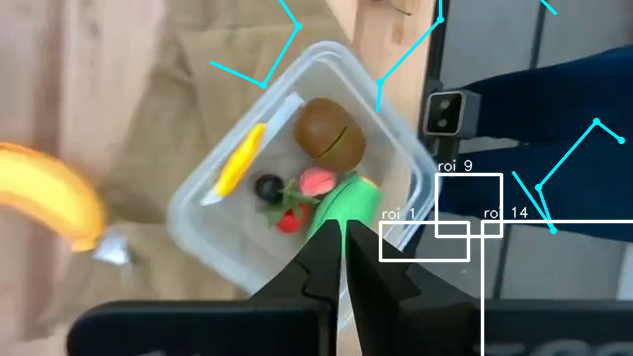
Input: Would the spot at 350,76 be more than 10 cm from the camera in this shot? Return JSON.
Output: {"result": true}
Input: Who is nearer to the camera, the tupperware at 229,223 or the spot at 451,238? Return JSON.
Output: {"result": "tupperware at 229,223"}
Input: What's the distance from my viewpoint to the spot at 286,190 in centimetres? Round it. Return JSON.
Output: {"result_cm": 27}
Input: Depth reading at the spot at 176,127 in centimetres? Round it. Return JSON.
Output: {"result_cm": 25}
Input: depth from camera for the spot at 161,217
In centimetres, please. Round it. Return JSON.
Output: {"result_cm": 24}
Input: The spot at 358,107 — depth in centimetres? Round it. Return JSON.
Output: {"result_cm": 26}
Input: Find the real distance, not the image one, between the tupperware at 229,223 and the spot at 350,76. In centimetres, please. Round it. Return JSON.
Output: {"result_cm": 16}
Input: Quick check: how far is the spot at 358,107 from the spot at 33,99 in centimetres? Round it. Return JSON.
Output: {"result_cm": 23}
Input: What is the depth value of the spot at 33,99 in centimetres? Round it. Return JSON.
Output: {"result_cm": 21}
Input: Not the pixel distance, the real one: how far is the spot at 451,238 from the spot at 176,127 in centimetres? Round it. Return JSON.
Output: {"result_cm": 141}
